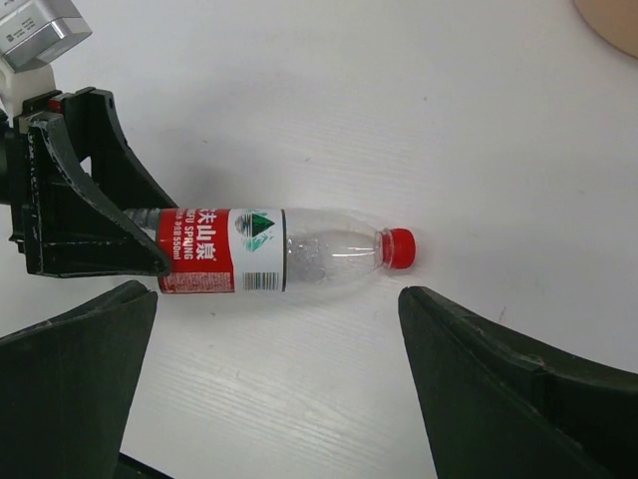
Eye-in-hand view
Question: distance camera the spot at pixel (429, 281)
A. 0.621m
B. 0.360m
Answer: B

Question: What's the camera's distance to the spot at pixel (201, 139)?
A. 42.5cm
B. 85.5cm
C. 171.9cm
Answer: A

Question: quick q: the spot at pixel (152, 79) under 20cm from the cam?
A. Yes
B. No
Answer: B

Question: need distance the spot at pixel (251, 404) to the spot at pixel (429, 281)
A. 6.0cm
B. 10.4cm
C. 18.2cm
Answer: C

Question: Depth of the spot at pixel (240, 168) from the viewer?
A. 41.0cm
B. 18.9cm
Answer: A

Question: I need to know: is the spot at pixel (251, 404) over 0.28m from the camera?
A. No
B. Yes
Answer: B

